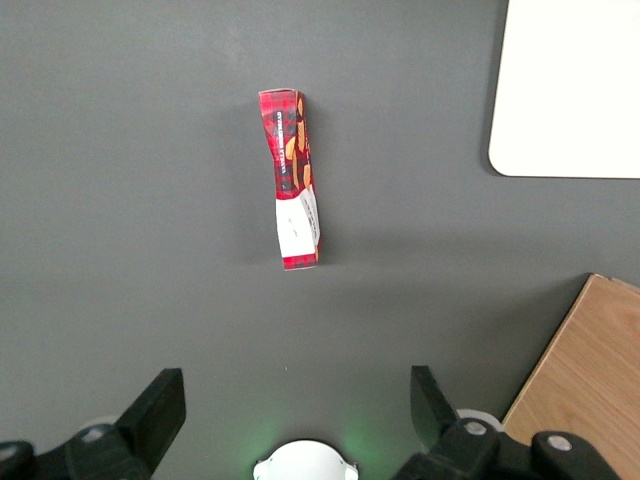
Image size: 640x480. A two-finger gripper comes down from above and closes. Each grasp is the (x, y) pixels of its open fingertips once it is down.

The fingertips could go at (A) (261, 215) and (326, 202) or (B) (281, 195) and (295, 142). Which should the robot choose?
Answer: A

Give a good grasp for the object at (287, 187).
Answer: [[259, 171], [320, 183]]

